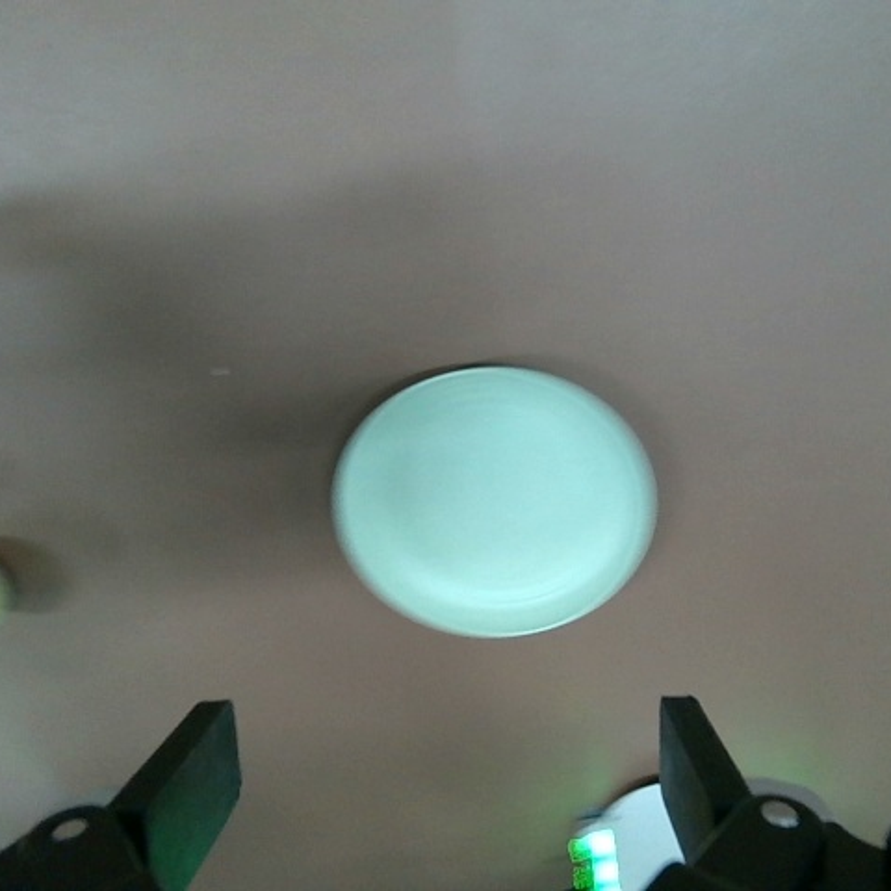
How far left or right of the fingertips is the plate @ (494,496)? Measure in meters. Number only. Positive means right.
0.013
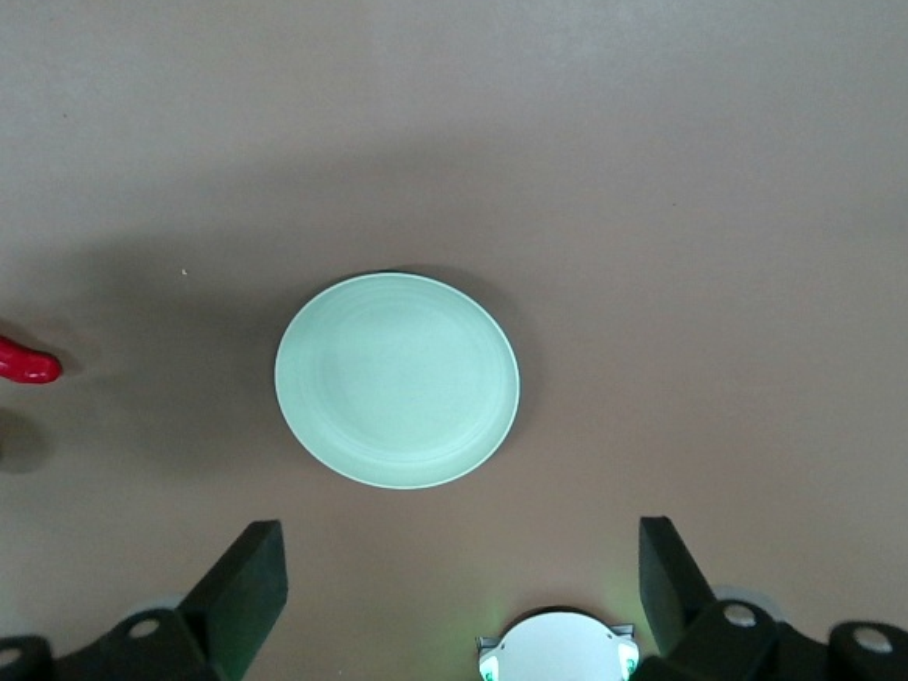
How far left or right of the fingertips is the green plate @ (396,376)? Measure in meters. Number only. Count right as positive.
-0.085
